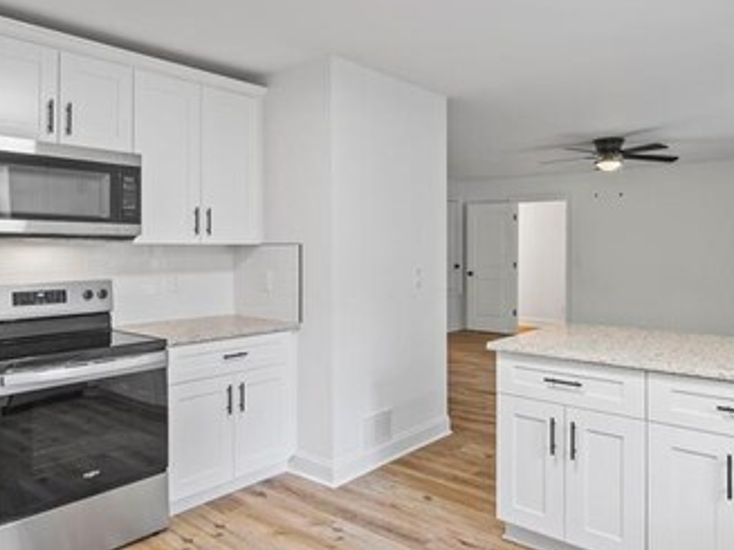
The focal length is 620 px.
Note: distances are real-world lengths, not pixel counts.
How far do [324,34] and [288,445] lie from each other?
228 cm

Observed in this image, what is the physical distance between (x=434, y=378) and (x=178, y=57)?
260cm

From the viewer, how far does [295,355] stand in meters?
3.65

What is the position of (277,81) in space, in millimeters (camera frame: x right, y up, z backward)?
(-550, 1167, -3666)

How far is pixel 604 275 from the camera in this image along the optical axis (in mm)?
8359

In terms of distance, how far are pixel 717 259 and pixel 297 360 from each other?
19.8ft

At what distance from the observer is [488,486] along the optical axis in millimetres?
3577

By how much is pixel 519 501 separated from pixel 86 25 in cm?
295

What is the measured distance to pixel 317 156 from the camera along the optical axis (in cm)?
346

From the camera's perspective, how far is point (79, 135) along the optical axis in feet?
9.42

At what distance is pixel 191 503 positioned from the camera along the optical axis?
3.17 m

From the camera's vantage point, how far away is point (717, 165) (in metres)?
7.55

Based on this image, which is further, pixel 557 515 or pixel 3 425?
pixel 557 515

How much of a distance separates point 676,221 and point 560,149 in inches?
84.2

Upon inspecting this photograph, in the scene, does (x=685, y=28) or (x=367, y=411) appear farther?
(x=367, y=411)

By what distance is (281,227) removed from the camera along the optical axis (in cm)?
368

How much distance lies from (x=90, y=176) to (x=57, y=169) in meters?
0.17

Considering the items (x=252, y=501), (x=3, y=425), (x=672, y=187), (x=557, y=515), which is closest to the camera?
(x=3, y=425)

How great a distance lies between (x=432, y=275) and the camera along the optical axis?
4240 mm

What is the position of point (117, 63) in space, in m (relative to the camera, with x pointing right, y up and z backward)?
(-1.26, 1.07, -3.00)

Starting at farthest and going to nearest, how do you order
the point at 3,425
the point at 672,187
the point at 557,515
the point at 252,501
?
the point at 672,187 > the point at 252,501 > the point at 557,515 > the point at 3,425

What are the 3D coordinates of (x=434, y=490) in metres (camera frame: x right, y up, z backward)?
(0.35, -1.16, -3.50)
